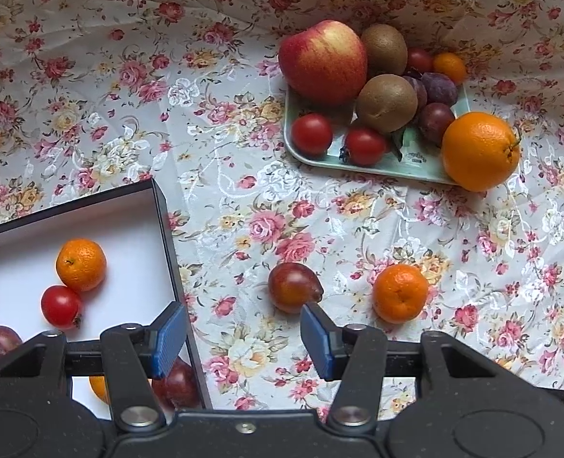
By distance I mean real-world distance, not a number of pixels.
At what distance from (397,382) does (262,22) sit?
335mm

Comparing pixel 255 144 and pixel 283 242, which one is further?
pixel 255 144

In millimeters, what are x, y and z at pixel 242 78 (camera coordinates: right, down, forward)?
(-35, -141, 315)

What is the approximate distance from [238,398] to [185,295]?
86mm

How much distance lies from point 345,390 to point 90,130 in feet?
1.052

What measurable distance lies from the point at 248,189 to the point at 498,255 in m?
0.226

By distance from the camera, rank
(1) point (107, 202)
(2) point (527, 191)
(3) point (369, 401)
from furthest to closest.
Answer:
(2) point (527, 191), (1) point (107, 202), (3) point (369, 401)

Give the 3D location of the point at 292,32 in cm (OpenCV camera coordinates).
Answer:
(1.4, -19.3, 31.8)

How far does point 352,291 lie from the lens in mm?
264

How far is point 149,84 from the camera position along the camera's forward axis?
0.307 meters

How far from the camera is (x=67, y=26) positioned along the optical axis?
249 millimetres

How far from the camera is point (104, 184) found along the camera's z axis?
278mm

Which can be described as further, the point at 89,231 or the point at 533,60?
the point at 533,60

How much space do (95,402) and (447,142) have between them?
33.9 centimetres

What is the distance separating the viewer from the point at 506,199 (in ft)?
0.968

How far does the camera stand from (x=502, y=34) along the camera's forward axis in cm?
26.9

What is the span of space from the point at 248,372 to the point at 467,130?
241 mm

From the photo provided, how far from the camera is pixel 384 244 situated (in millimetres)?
276

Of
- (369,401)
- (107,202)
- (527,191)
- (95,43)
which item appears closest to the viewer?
(369,401)

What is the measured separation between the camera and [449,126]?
0.855 feet

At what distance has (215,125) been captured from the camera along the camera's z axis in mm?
299

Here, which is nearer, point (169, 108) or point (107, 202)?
point (107, 202)

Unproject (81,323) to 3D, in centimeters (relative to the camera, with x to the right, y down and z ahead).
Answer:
(-15.3, 7.4, 24.0)
